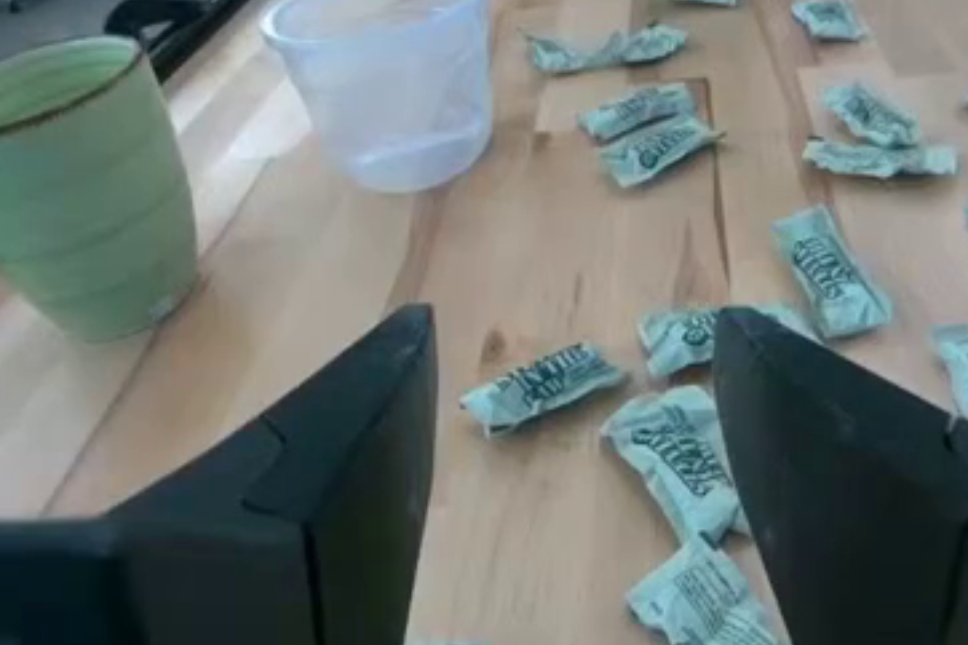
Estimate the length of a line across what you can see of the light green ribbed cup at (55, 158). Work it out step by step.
Physical size: about 10.2 cm
Endpoints: (6, 59), (140, 327)
Size in pixels = sqrt((140 - 6)^2 + (327 - 59)^2) = 300 px
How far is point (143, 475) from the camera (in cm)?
24.7
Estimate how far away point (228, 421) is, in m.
0.258
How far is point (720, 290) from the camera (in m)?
0.259
